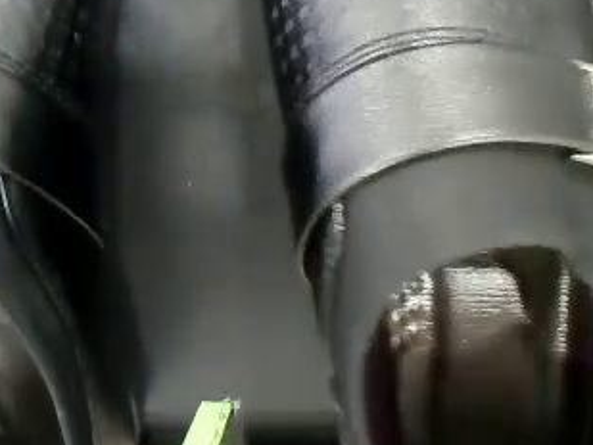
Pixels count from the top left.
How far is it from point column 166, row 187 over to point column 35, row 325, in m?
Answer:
It's about 0.086 m.
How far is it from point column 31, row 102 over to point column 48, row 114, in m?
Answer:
It's about 0.005 m.
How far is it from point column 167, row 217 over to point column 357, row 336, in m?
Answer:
It's about 0.118 m.
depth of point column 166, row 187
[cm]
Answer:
Around 21.7 cm.
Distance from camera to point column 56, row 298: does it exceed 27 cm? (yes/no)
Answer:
no
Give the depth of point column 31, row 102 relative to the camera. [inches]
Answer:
About 5.5 in from the camera.
